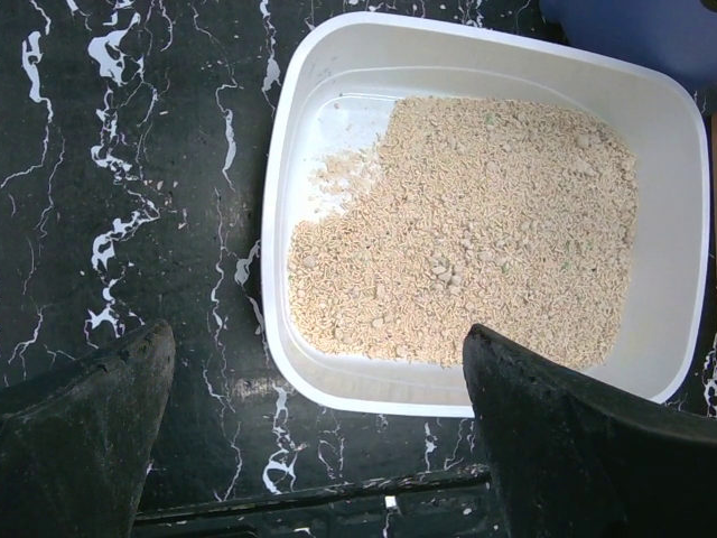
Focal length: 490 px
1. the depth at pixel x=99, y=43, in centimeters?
Its depth is about 35.3 cm.
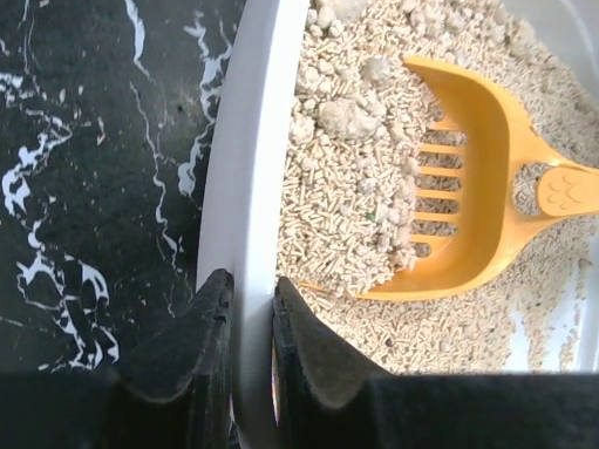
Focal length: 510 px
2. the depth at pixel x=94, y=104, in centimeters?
Its depth is about 30.9 cm.
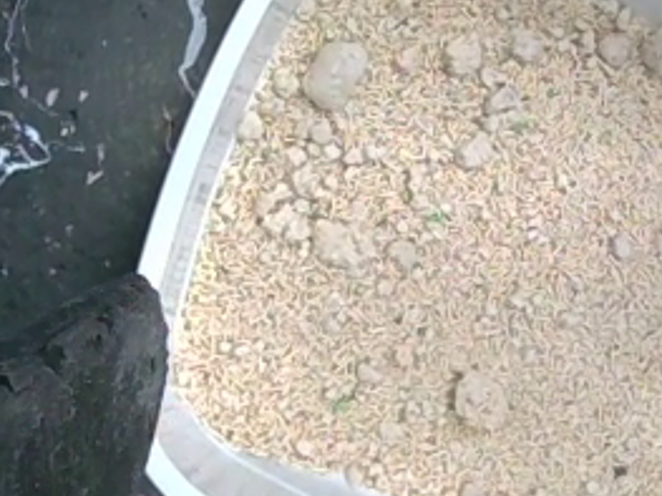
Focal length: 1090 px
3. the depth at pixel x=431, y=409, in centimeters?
Its depth is about 46.5 cm.
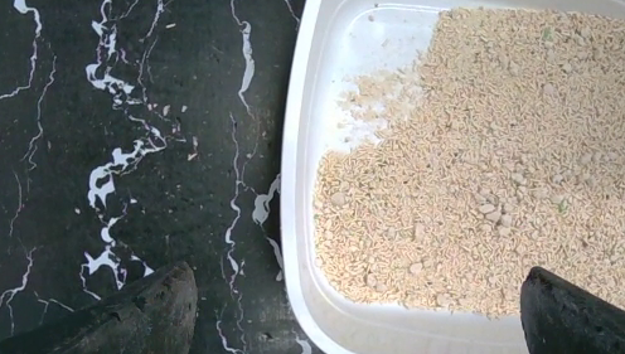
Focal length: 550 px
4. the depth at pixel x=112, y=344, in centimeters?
Its depth is about 10.1 cm.
